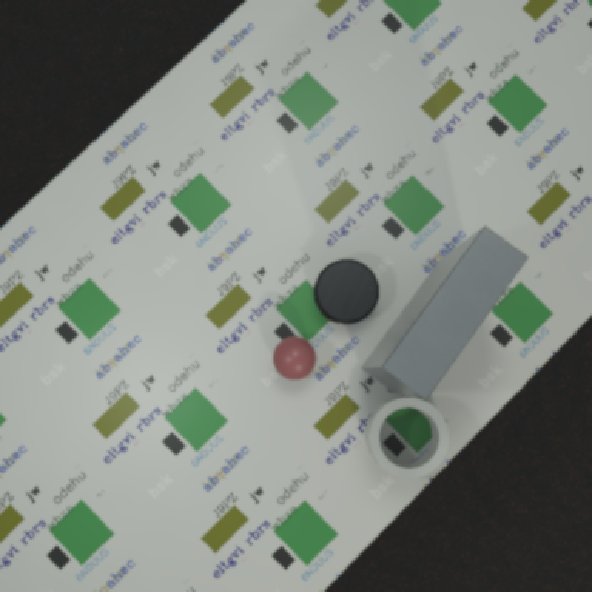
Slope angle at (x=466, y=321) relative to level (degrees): 0
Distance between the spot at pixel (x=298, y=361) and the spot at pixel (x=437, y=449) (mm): 206
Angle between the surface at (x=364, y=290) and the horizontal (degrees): 0
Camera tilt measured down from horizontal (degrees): 84
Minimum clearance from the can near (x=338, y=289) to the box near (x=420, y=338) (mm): 33
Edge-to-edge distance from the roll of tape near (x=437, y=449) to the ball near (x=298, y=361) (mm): 97
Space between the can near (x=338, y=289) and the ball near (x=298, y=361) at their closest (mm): 40
